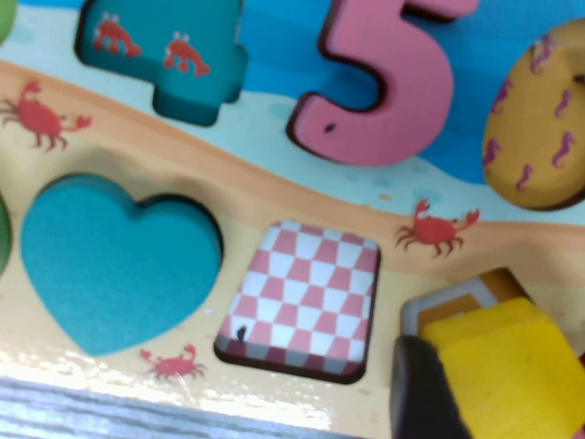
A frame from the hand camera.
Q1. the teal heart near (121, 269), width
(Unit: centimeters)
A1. 2.9

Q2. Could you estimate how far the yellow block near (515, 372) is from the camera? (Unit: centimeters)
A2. 9.1

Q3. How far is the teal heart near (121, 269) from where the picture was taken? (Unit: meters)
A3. 0.087

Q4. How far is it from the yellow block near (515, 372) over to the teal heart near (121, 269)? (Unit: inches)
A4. 2.6

